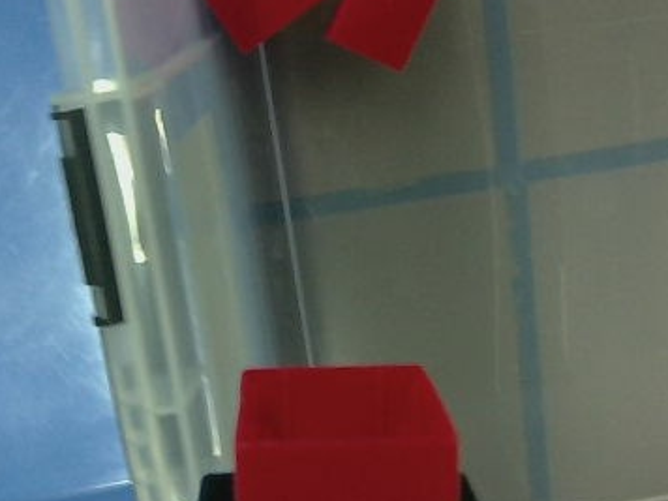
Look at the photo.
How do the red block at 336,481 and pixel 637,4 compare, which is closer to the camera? Looking at the red block at 336,481 and pixel 637,4, what sits nearer the lens is the red block at 336,481.
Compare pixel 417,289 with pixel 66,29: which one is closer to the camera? Of pixel 417,289 and pixel 66,29, the shallower in depth is pixel 66,29.
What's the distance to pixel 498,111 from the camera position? In this image, the depth of pixel 498,111 is roughly 14.6 in.
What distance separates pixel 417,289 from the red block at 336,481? In the real scene, pixel 417,289 and the red block at 336,481 are separated by 10.6 in, point to point.
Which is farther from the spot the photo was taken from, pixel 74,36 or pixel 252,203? Between pixel 74,36 and pixel 252,203, the object deeper in the scene is pixel 252,203.
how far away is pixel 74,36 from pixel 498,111 Pixel 74,36 lies at a distance from pixel 498,111 of about 8.9 in.
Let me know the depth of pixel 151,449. From the lens, pixel 151,449 is about 8.2 in away.
